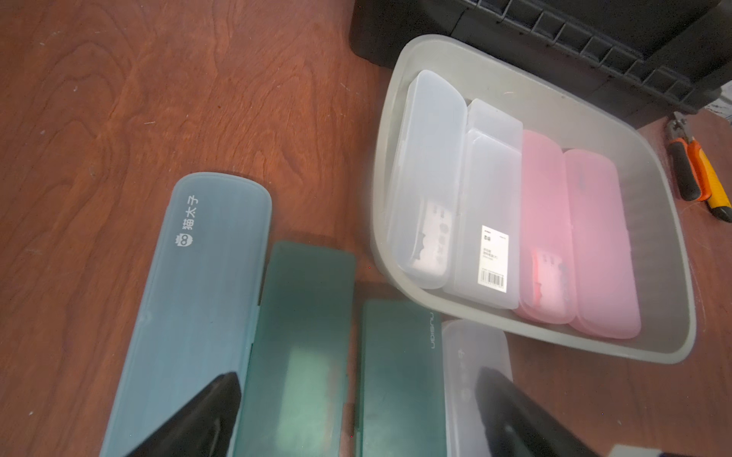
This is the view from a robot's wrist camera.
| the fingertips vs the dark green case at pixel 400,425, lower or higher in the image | Higher |
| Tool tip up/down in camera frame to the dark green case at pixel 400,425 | Down |
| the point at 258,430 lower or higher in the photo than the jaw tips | Lower |
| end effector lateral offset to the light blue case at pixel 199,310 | Left: 4.5 inches |
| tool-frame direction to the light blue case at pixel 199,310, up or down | Down |
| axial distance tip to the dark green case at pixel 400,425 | 1.9 inches |
